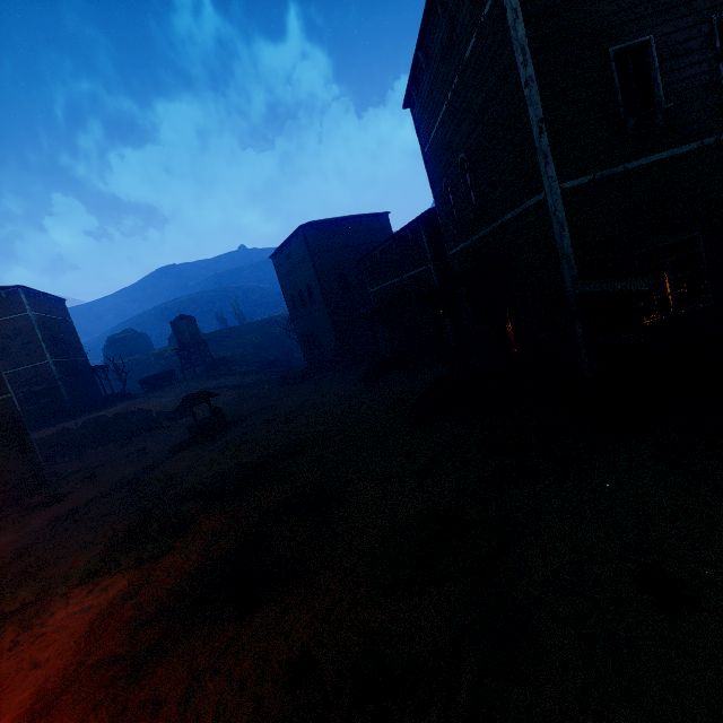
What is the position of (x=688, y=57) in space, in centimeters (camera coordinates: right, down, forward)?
(628, -585, 695)

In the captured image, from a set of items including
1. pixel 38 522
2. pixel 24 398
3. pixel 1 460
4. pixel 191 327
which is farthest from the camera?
pixel 191 327

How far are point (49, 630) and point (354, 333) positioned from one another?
77.5 feet

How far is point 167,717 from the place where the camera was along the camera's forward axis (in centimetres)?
428

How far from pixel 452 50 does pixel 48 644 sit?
15.6 m

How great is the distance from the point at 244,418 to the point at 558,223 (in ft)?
59.7

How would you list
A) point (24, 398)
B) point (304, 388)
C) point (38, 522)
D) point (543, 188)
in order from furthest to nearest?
point (24, 398)
point (304, 388)
point (38, 522)
point (543, 188)

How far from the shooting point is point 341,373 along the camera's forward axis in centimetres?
2628

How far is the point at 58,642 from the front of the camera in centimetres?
626

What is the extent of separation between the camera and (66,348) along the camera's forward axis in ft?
107

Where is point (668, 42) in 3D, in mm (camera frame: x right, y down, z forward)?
(5853, -6090, 6898)

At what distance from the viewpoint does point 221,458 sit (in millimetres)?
13875

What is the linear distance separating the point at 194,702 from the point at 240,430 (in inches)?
538

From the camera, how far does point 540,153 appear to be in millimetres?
7168

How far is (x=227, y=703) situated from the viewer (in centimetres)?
424

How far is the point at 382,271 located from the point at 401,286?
2.21m

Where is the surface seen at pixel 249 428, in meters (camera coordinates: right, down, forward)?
(-5.39, 3.22, 17.33)

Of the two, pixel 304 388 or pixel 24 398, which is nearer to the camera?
pixel 304 388

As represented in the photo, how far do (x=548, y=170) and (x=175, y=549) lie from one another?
11327 millimetres

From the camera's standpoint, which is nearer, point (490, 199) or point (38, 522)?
point (490, 199)

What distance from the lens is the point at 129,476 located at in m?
15.8

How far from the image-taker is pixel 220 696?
14.2 ft

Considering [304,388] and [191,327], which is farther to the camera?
[191,327]
